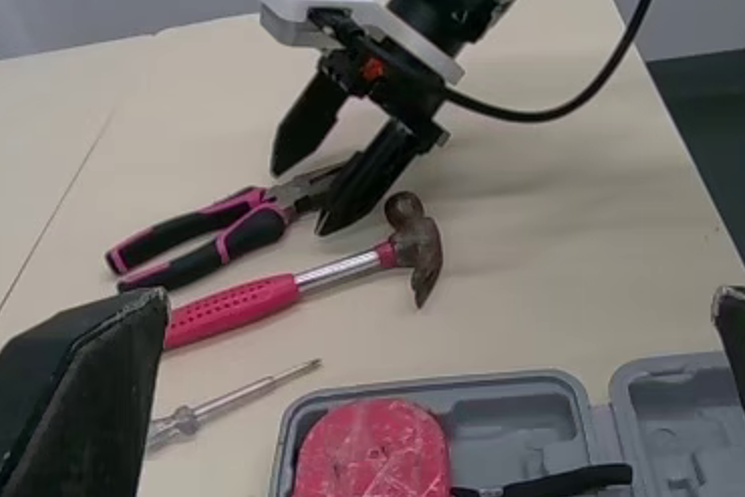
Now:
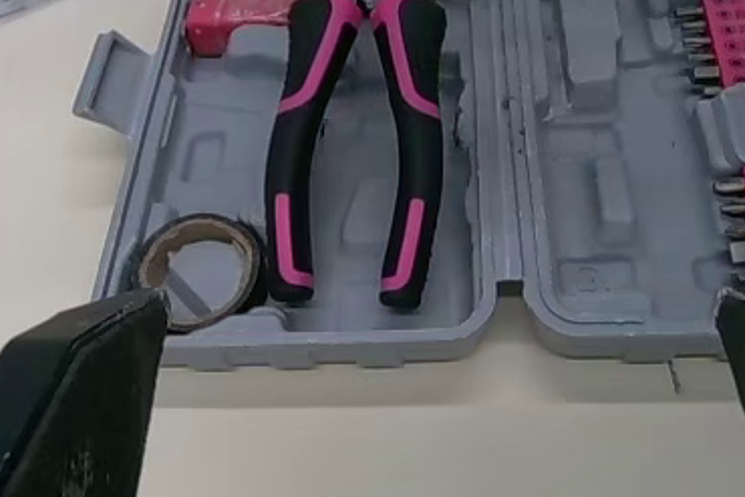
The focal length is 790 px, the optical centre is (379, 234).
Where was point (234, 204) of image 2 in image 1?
out of view
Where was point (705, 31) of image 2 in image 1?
out of view
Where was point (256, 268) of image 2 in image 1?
out of view
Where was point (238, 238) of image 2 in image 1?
out of view
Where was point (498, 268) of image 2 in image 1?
out of view
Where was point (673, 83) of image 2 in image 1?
out of view
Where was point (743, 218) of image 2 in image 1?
out of view
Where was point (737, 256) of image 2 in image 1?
out of view
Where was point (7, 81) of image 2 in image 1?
out of view
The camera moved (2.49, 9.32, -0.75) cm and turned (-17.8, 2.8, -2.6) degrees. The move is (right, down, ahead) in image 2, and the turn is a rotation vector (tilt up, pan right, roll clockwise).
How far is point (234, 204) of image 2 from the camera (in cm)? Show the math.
Same point in image 1: out of view, so can't triangulate
Depth by eye ~ 26.2 cm
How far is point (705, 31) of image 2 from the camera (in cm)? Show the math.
Same point in image 1: out of view, so can't triangulate
Depth by eye ~ 27.1 cm
